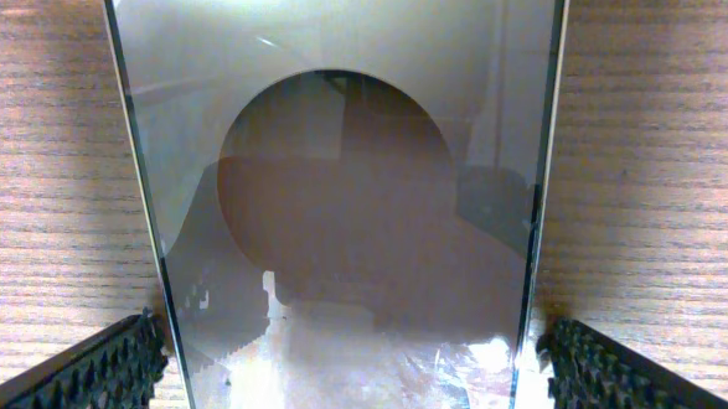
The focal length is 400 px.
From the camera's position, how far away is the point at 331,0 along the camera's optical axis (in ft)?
0.232

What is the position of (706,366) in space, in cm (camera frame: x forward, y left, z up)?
(9.6, -8.2, -3.9)

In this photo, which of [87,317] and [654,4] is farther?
[87,317]

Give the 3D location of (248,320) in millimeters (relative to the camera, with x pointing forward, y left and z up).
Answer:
(92, 26, -26)

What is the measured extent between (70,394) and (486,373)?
0.084 m

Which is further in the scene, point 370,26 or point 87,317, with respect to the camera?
point 87,317

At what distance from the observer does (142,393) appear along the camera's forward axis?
8.8 centimetres

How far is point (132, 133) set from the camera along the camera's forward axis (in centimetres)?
8.1

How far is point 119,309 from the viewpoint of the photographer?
0.322 feet

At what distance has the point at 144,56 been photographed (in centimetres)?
7.5

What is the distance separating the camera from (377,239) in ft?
0.278

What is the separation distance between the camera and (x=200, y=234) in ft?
0.280

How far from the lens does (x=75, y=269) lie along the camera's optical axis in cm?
9.5

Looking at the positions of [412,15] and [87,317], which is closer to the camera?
[412,15]

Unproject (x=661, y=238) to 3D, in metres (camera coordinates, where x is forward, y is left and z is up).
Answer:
(0.086, -0.064, -0.007)

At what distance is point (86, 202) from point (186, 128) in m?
0.032

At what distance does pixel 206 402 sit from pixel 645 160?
11.5 centimetres

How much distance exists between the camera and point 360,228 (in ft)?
0.276

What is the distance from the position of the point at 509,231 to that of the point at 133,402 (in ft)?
0.286

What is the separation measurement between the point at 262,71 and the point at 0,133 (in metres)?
0.060

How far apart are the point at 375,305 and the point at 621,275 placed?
0.182 ft
